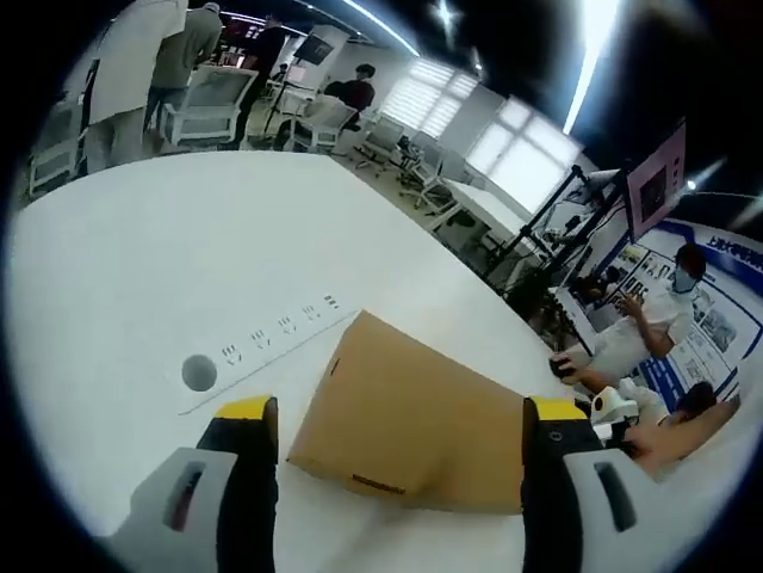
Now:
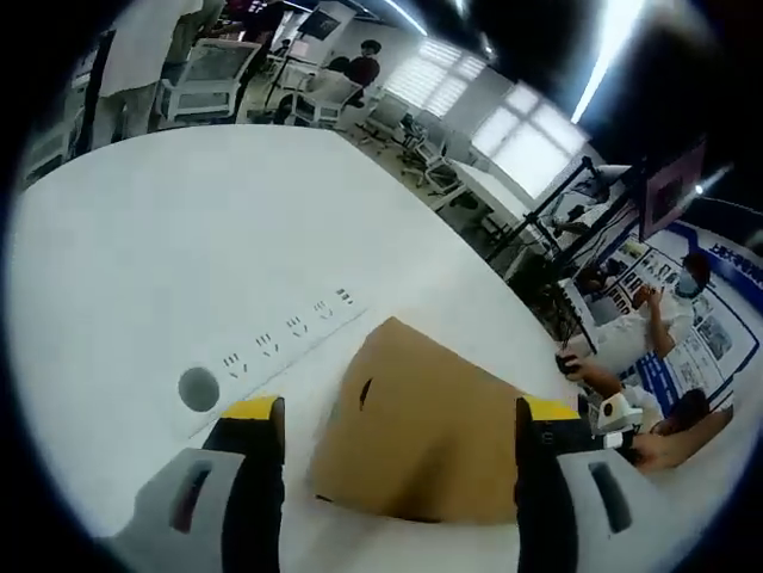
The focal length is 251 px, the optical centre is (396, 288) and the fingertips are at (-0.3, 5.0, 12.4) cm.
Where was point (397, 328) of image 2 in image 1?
[368, 321]
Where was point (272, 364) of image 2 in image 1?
[264, 355]
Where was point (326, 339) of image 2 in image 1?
[313, 337]
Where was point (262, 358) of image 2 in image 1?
[256, 350]
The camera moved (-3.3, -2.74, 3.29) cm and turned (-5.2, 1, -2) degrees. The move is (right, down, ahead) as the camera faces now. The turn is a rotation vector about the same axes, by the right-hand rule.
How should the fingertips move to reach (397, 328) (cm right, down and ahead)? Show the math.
Same point in image 1: (368, 321)
Lens distortion: small
With the camera's turn undone = (368, 321) rotated by (5.2, -1, 2) degrees = (363, 297)
Disparity in x = 363 - 397 = -34 px
Pixels from centre = 363 - 396 = -33 px
Depth = (focal length · move right - pixels from centre · move ahead) / disparity = (251 · (-3.3) - (-33) · 3.29) / (-34) = (-828.3 - (-108.57)) / (-34) = -719.73 / (-34) = 21.2 cm
Right of the camera = (x - centre x) · depth / focal length = (397 - 396) · 21.2 / 251 = 0.1 cm
Down from the camera = (y - centre y) · depth / focal length = (328 - 288) · 21.2 / 251 = 3.4 cm
Offset = (right, down, depth) - fingertips = (0.1, 3.4, 21.2) - (-0.3, 5.0, 12.4) = (0.4, -1.6, 8.8) cm
If I closed now, would that point be between the fingertips? no
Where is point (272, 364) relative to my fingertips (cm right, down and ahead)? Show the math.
Same point in image 1: (264, 355)
Lens distortion: noticeable, but triangulation still works here
With the camera's turn undone = (264, 355) rotated by (5.2, -1, 2) degrees = (259, 327)
Disparity in y = 327 - 364 = -37 px
Pixels from centre = 327 - 288 = 39 px
Depth = (focal length · move down - pixels from centre · move ahead) / disparity = (251 · (-2.74) - 39 · 3.29) / (-37) = (-687.74 - 128.31) / (-37) = -816.05 / (-37) = 22.1 cm
Right of the camera ≈ -12.4 cm
Down from the camera ≈ 7.6 cm
Offset = (right, down, depth) - fingertips = (-12.4, 7.6, 22.1) - (-0.3, 5.0, 12.4) = (-12.1, 2.6, 9.7) cm
If I closed now, would that point be between the fingertips? no
